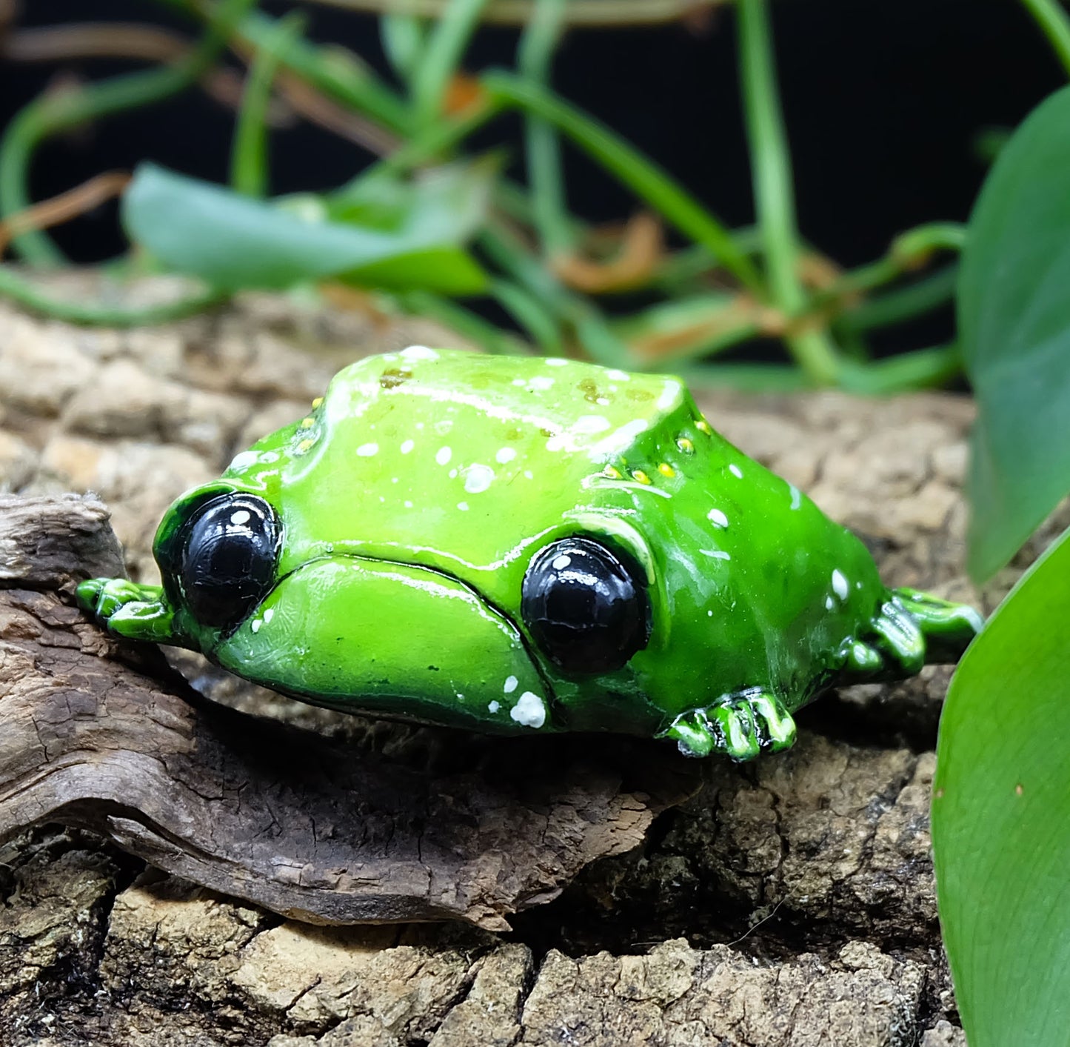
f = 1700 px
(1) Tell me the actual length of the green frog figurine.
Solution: 75 millimetres
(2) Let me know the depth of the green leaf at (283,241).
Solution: 229 millimetres
